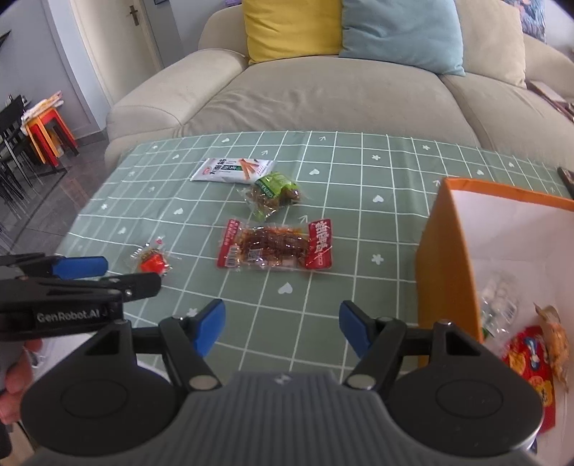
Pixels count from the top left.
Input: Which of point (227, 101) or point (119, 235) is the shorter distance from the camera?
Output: Point (119, 235)
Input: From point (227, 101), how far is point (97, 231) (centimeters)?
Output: 45.4 cm
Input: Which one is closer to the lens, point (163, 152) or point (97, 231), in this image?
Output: Point (97, 231)
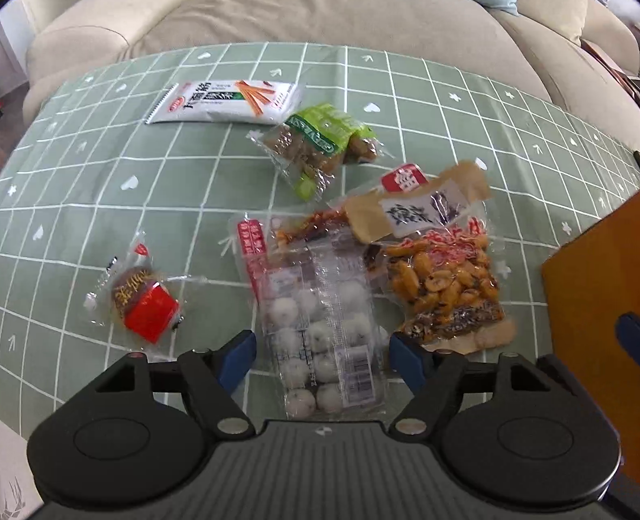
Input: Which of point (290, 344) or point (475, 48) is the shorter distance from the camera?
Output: Point (290, 344)
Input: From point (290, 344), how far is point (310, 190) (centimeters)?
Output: 8.9 cm
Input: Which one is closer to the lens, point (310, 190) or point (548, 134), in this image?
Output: Point (310, 190)
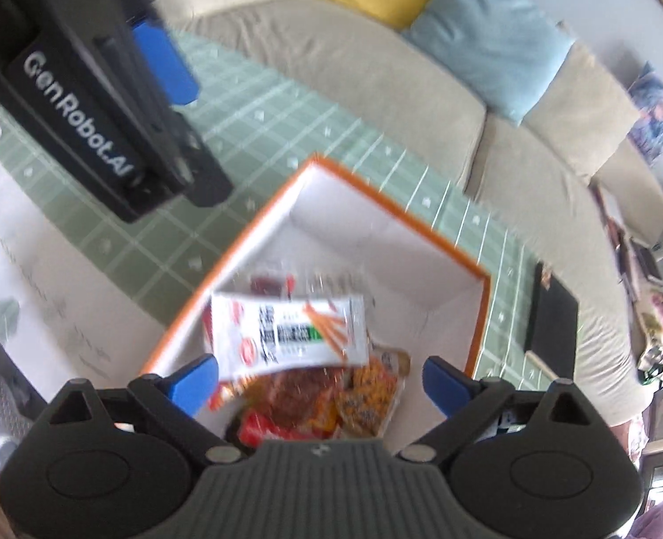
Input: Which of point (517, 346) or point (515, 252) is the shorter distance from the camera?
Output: Point (517, 346)
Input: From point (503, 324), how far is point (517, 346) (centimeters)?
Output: 4.4 cm
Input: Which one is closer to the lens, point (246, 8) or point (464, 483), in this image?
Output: Point (464, 483)
